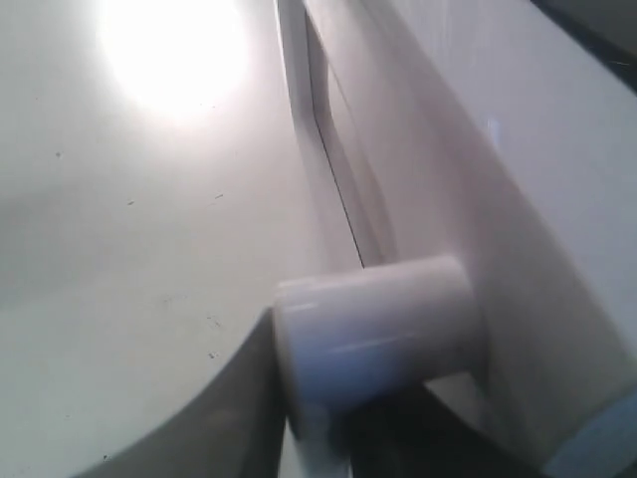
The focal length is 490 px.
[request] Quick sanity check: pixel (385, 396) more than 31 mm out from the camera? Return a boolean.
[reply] true
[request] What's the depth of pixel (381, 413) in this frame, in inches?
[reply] ~2.9 in
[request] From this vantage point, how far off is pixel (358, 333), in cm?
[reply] ~7.8 cm
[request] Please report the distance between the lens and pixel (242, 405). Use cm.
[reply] ~7.4 cm
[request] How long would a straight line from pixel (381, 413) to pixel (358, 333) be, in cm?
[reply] ~1.2 cm
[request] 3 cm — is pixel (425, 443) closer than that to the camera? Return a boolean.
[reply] false
